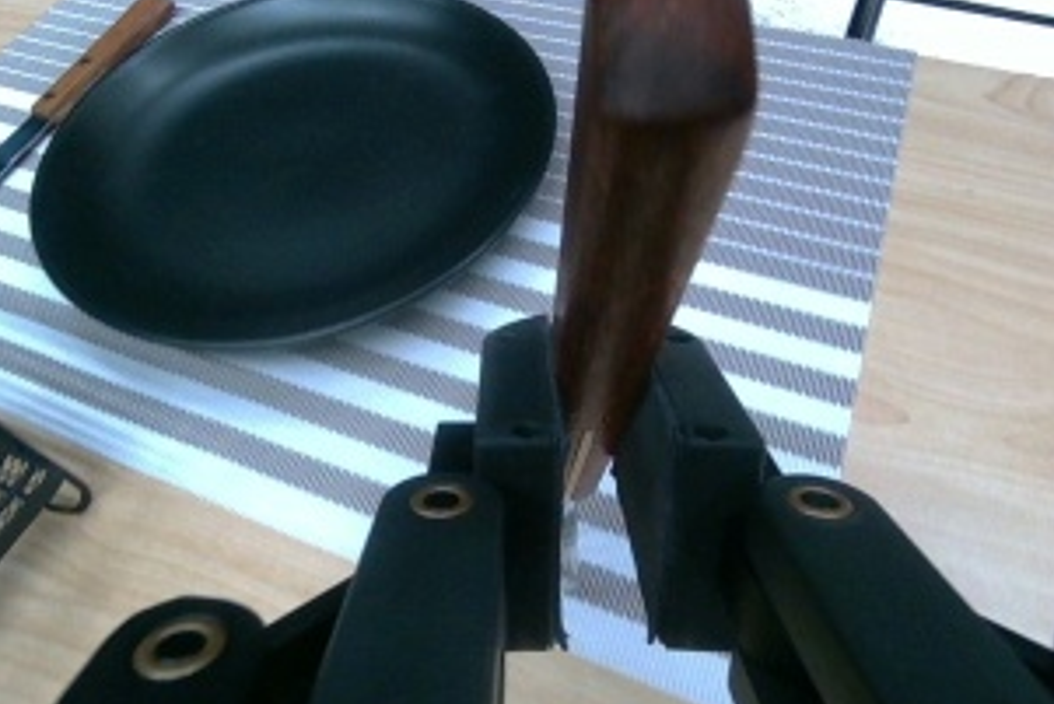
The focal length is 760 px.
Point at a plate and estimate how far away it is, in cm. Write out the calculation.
Pixel: (292, 166)
Edges: (38, 243), (546, 87)
Size in pixels = √((546 − 38)² + (243 − 87)²) = 531 px
Actual size ≈ 20.6 cm
Distance from the camera = focal length × actual size / size in pixels = 760 × 20.6 / 531 = 29.5 cm
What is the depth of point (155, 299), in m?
0.28
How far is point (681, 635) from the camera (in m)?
0.08
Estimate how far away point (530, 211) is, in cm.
30.7
